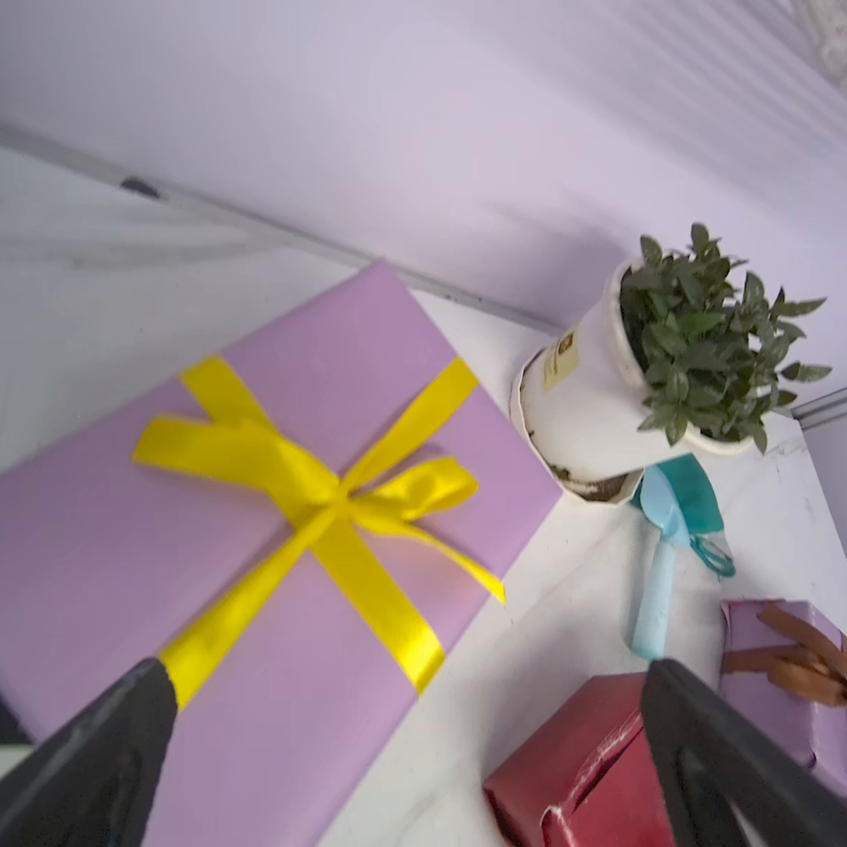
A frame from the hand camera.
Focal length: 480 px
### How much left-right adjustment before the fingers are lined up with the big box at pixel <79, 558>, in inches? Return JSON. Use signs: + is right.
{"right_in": -4.5}

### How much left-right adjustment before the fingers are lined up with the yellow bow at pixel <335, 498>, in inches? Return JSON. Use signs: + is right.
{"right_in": -1.4}

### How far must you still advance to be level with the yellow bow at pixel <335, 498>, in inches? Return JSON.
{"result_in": 4.1}

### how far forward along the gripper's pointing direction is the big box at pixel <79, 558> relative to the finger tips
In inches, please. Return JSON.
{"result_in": 2.5}

